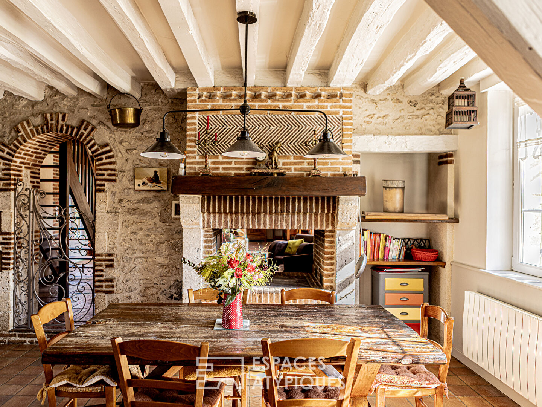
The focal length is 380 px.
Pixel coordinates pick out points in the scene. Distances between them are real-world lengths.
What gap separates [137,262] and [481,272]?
11.6 feet

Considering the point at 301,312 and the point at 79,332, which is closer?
the point at 79,332

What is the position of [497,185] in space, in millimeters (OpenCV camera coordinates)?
(2065, -167, 3496)

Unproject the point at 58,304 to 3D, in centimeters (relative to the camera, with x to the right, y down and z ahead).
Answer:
(-148, 70, 267)

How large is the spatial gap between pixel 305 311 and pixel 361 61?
2048 mm

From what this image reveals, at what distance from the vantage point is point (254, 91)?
12.7ft

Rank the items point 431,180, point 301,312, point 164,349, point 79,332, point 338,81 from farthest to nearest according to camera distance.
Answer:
1. point 431,180
2. point 338,81
3. point 301,312
4. point 79,332
5. point 164,349

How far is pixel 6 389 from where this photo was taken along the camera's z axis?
320cm

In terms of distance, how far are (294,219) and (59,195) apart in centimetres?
364

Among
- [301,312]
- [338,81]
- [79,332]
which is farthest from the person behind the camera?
[338,81]

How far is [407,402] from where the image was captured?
3082 mm

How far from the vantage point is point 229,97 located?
3840 mm

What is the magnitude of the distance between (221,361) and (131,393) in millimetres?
480

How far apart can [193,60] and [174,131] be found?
1.24 meters

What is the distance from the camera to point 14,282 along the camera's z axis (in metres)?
4.36

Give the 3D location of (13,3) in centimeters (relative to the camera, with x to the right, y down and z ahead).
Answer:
(-149, -115, 221)

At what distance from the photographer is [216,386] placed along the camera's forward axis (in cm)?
225

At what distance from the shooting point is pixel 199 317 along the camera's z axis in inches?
106

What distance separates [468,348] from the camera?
3.60m

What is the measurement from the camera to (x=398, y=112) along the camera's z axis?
4211 millimetres

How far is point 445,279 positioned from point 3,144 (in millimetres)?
5124

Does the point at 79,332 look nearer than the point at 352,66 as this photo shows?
Yes

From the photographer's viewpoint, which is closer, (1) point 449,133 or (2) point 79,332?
(2) point 79,332
